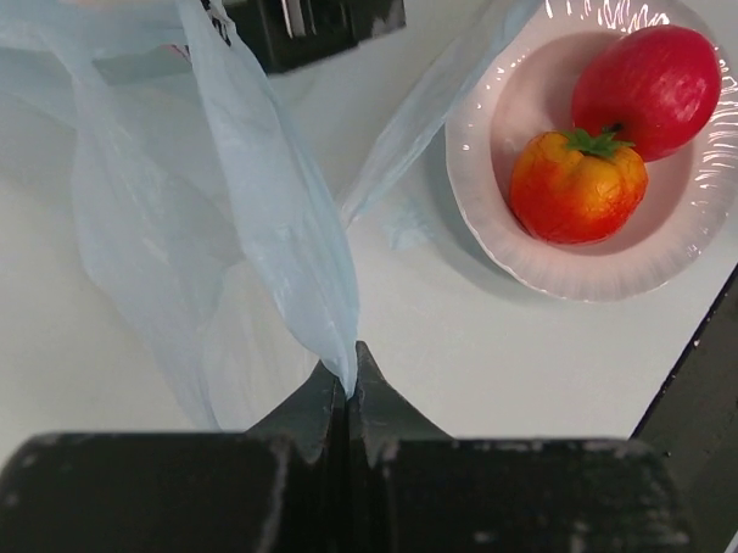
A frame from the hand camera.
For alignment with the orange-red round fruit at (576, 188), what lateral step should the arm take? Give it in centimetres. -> About 12.8 cm to the right, I think.
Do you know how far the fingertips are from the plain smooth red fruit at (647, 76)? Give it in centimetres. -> About 24.9 cm.
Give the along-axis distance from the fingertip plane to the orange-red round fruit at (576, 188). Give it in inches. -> The orange-red round fruit at (576, 188) is 5.2 in ahead.
